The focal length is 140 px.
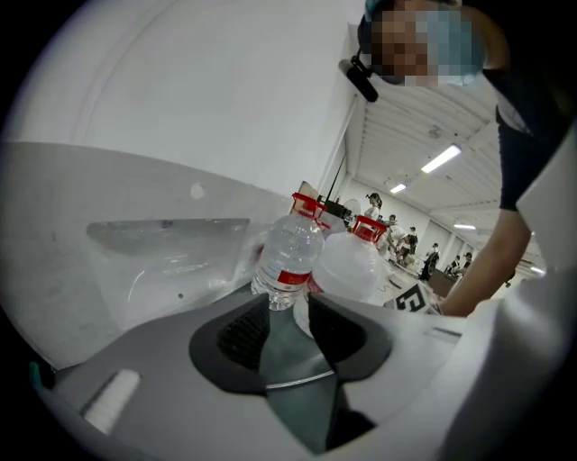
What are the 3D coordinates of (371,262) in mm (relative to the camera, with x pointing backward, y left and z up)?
(-429, -282, -120)

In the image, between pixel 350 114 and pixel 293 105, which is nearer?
pixel 293 105

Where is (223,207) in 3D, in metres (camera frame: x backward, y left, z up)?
(-0.350, 0.189, 0.058)

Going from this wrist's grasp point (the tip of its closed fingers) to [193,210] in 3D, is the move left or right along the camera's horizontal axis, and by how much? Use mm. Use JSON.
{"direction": "left", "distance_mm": 236}

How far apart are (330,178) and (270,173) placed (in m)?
2.715

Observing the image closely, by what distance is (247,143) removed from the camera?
21.48 inches

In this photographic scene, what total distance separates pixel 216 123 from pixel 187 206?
356 mm

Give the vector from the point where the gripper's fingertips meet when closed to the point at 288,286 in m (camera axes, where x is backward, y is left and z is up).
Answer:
(-0.429, 0.022, -0.190)

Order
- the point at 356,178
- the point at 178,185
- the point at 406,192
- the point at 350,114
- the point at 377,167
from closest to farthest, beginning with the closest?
the point at 178,185
the point at 350,114
the point at 377,167
the point at 406,192
the point at 356,178

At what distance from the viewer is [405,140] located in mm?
2091

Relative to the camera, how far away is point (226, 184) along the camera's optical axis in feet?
1.062

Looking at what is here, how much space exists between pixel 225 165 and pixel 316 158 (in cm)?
111.6

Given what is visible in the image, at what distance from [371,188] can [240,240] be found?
669.3 centimetres

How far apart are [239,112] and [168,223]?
499 mm

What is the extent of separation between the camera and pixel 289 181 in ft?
3.496

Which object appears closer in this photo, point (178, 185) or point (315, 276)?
point (178, 185)

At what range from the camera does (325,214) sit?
1.435 metres

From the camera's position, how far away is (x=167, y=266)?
27.7 centimetres

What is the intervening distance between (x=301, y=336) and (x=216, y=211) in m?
0.601

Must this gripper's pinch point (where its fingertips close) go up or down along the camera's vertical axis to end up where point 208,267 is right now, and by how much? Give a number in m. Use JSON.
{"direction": "down", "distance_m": 0.083}

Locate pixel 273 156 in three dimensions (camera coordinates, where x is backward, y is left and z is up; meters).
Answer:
(-0.746, 0.105, 0.430)

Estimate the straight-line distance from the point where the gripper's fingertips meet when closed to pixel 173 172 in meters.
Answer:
0.294

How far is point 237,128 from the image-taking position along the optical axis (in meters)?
0.461

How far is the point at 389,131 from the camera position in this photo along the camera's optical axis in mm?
2151

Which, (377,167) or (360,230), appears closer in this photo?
(360,230)

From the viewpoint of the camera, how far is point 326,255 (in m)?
0.518

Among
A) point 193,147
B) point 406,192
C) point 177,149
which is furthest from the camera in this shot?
point 406,192
